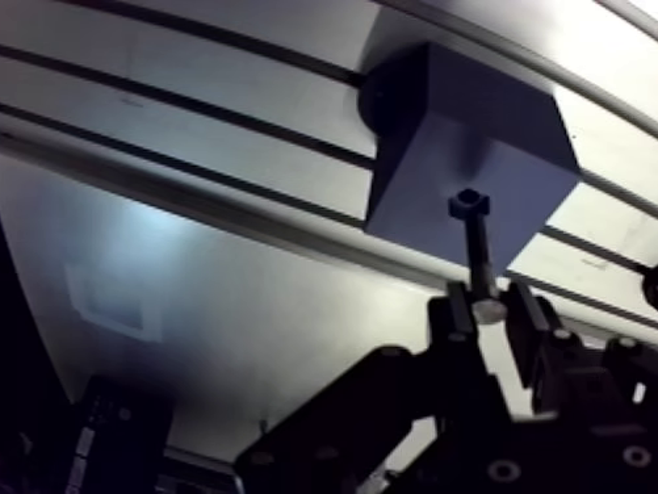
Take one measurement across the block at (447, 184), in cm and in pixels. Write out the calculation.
True size ≈ 9.8 cm
Edges: (418, 251), (498, 71)
Apparent size = √((498 - 418)² + (251 - 71)²) = 197 px
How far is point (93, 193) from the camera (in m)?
0.307
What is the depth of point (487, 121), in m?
0.202
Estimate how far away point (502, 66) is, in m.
0.242
